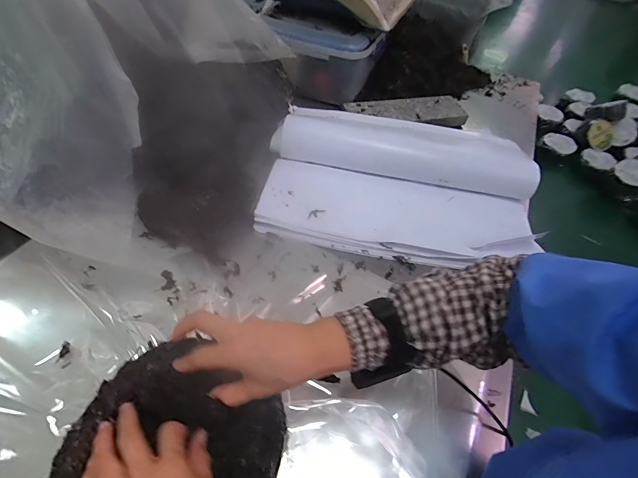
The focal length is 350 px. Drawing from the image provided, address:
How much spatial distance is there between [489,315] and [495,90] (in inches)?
37.26

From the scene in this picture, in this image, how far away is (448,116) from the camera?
0.873 m

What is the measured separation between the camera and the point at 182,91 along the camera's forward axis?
62.7 cm

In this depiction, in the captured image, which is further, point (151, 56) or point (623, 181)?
point (623, 181)

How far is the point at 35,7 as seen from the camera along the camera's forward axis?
0.353m

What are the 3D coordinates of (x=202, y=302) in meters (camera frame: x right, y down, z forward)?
(-0.154, 0.084, 0.465)

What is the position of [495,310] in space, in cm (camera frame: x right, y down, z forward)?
(16.9, 6.9, 33.4)

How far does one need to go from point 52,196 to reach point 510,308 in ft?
1.619

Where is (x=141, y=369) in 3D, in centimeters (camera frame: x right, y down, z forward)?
(-18.4, 13.6, 36.5)

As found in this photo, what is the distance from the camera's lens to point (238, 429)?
35.5 cm

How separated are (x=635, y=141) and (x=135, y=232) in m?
2.358

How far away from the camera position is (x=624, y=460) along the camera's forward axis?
0.707 feet

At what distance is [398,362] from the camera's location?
372mm

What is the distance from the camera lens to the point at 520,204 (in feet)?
2.329

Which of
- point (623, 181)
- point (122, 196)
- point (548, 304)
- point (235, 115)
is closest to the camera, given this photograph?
point (548, 304)

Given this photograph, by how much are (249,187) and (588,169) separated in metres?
1.839

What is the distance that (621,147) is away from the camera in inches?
70.75

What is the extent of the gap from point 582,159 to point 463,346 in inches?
76.42

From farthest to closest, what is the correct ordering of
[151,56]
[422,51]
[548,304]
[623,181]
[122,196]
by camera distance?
[623,181] → [422,51] → [151,56] → [122,196] → [548,304]

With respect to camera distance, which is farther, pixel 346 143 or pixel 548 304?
pixel 346 143

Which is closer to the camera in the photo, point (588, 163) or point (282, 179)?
point (282, 179)

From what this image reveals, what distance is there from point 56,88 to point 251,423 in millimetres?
399

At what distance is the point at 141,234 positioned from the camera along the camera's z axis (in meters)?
0.579
